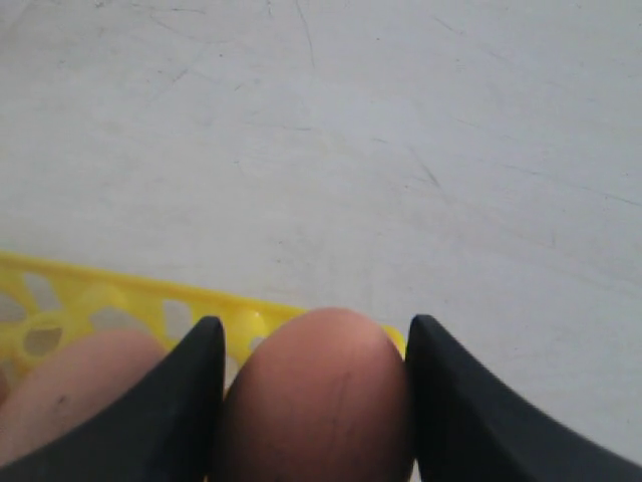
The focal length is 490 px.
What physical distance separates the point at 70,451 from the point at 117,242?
0.14 m

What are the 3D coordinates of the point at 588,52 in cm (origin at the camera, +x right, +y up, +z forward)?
(14.9, 9.2, 27.7)

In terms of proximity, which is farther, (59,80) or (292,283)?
(59,80)

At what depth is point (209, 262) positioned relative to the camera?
19.4 cm

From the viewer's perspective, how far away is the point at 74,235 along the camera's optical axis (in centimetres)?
19.8

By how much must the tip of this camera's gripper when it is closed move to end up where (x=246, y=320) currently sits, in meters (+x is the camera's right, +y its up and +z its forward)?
(-0.023, -0.001, 0.042)

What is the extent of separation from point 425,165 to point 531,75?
0.292 feet

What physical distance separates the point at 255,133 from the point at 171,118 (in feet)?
0.13

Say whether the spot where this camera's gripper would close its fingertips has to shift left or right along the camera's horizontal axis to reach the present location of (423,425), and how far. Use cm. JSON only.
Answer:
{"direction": "right", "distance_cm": 2.3}

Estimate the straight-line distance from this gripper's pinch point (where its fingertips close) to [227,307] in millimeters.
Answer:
55

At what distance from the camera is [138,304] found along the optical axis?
16.5 centimetres

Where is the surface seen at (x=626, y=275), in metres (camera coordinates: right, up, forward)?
(0.126, -0.023, 0.204)

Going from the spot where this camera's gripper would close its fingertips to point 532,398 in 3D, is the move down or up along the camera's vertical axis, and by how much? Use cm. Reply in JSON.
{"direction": "down", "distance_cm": 3.1}

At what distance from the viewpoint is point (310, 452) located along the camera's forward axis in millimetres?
85

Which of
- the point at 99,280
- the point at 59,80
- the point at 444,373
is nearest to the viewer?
the point at 444,373

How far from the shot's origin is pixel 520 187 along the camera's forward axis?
224 mm

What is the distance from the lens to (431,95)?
0.25 metres

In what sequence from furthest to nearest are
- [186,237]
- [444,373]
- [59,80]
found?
[59,80] → [186,237] → [444,373]

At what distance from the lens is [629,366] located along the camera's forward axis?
18.5 centimetres

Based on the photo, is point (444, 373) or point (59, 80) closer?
point (444, 373)

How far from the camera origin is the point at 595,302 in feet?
0.65

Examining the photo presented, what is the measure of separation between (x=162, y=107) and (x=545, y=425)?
0.699ft

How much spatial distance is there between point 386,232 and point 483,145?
70 millimetres

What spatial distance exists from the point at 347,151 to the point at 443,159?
1.77 inches

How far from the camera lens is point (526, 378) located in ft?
0.59

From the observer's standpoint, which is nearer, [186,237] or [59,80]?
[186,237]

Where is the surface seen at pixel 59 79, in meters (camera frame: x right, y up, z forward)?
(-0.127, 0.068, 0.244)
